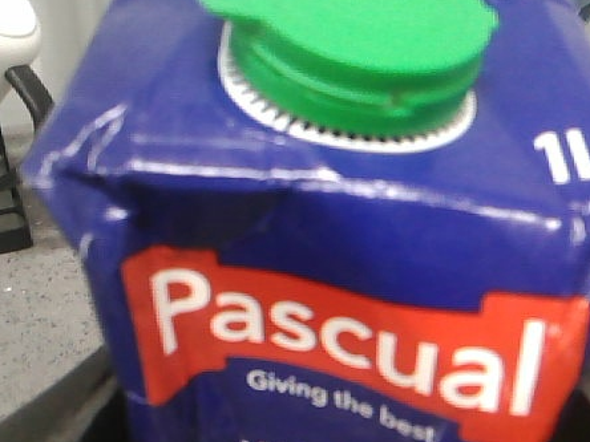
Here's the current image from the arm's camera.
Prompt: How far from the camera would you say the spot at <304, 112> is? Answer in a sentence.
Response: The range from the camera to the spot at <304, 112> is 2.6 inches.

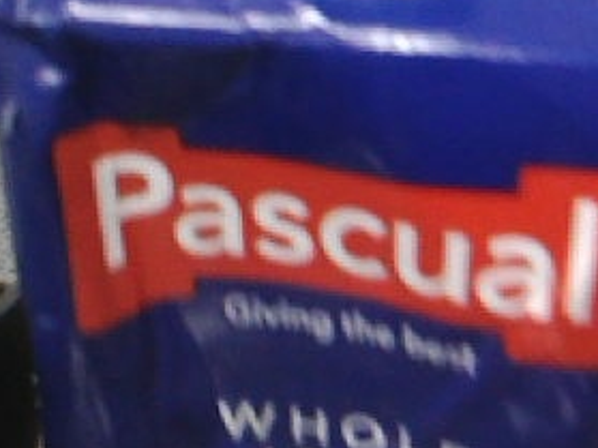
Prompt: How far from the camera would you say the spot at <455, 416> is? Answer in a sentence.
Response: The range from the camera to the spot at <455, 416> is 4.3 inches.

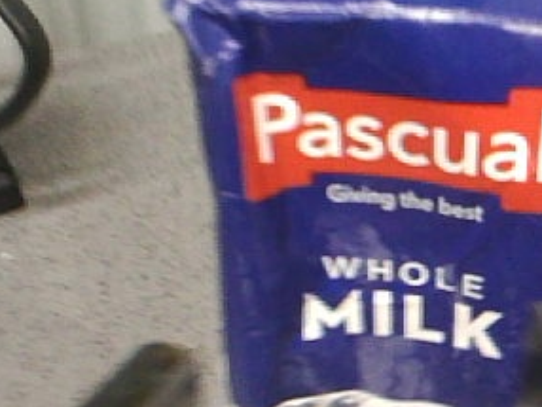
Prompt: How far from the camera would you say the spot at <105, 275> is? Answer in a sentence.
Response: The range from the camera to the spot at <105, 275> is 15.9 inches.

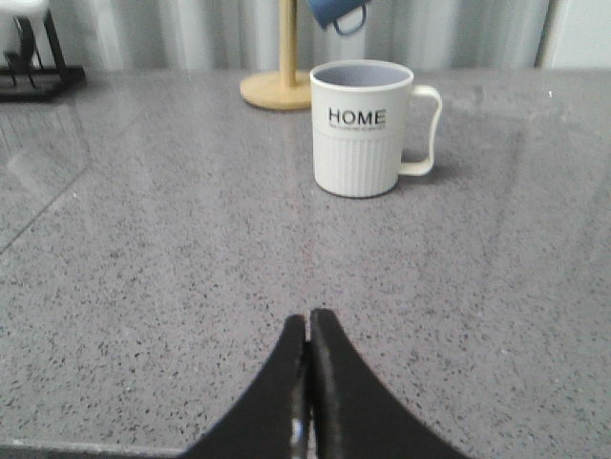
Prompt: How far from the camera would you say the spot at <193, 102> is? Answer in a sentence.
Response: The range from the camera to the spot at <193, 102> is 24.4 inches.

